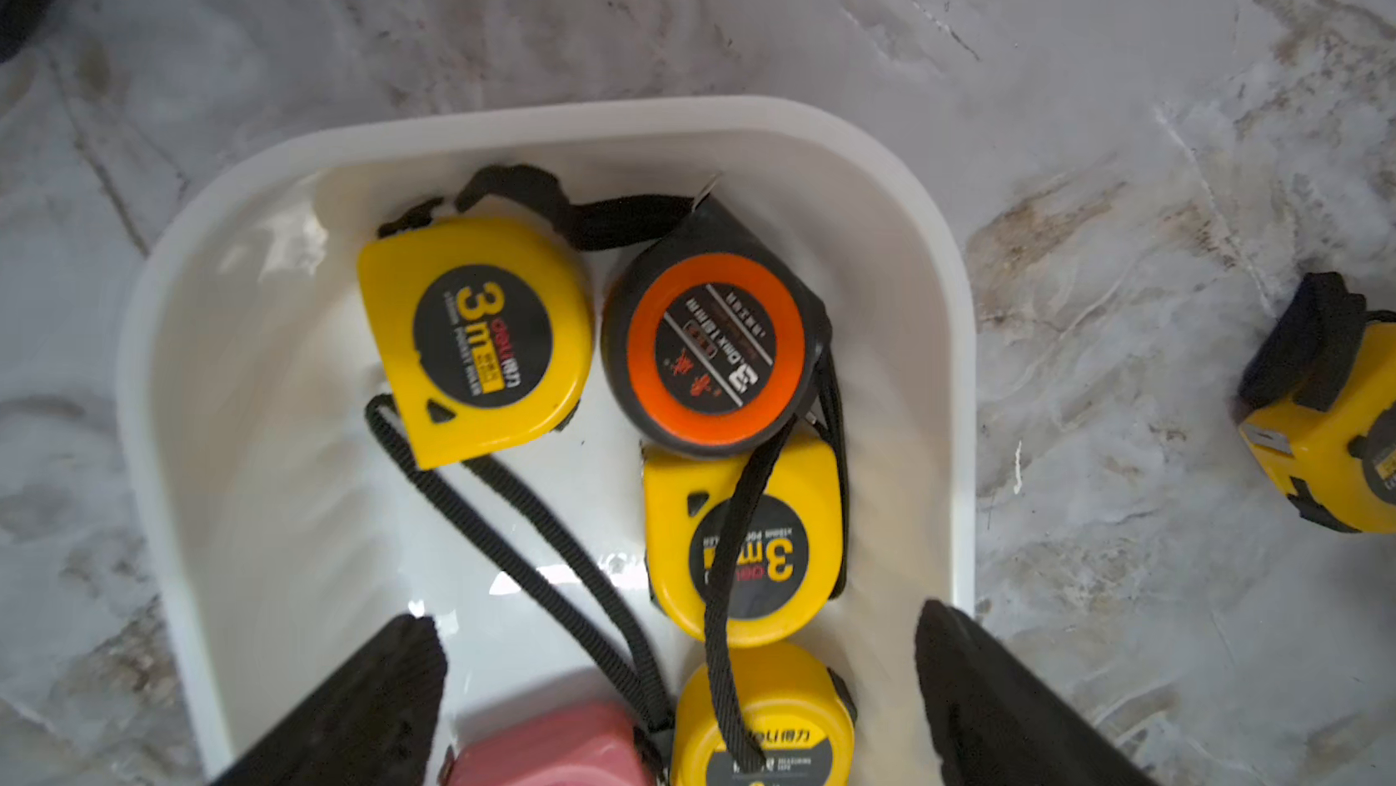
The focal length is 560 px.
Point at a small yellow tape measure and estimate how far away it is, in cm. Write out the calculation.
Position in the image: (797, 702)
Edge pixels: (676, 721), (854, 721)
Size in pixels = 854 − 676 = 178 px
Physical size ≈ 5.5 cm
Distance = focal length × physical size ÷ size in pixels = 560 × 5.5 ÷ 178 = 17.3 cm
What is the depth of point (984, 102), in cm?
17.3
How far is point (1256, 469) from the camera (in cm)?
20.6
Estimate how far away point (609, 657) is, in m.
0.185
